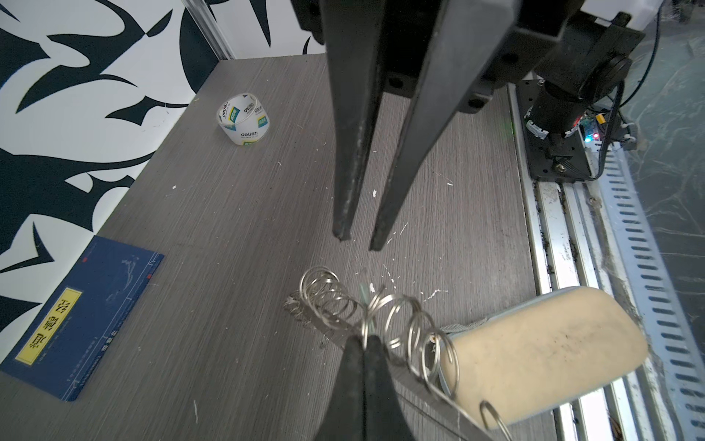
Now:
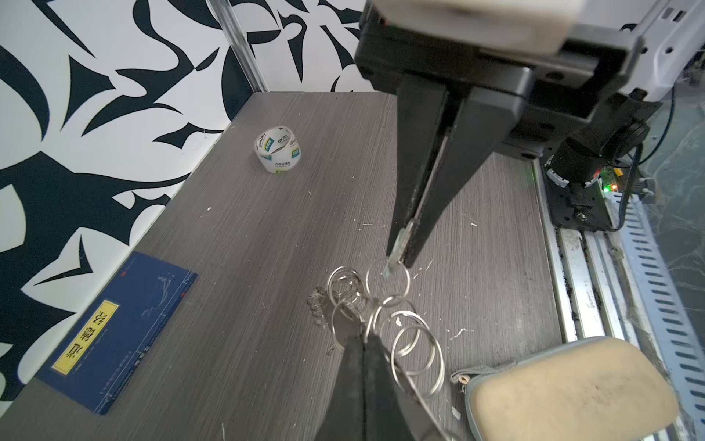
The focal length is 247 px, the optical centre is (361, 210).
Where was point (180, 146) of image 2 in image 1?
[138, 122]
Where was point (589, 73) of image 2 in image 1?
moved
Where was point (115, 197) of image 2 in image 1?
[68, 181]
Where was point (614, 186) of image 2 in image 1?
[595, 135]
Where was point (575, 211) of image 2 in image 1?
[554, 163]
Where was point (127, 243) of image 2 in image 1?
[90, 228]
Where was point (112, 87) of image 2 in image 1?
[46, 56]
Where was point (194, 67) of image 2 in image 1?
[145, 33]
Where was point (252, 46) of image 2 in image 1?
[211, 7]
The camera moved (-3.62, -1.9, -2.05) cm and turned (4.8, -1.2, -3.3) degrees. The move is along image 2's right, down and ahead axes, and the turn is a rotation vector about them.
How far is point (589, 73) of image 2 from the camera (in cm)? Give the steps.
Same point in image 1: it moved, so can't triangulate
Depth ≈ 8.8 cm
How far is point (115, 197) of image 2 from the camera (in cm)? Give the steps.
Same point in image 1: (68, 181)
Lens distortion: small
Corrected for the turn = (68, 181) rotated by (-4.8, 1.2, 3.3) degrees = (84, 186)
Disparity in x = 84 − 115 = -31 px
Pixels from centre = 84 − 361 = -277 px
Depth = (focal length × move right − pixels from centre × move ahead) ÷ disparity = (247 × (-3.62) − (-277) × (-2.05)) ÷ (-31) = (-894.14 − 567.85) ÷ (-31) = -1461.99 ÷ (-31) = 47.2 cm
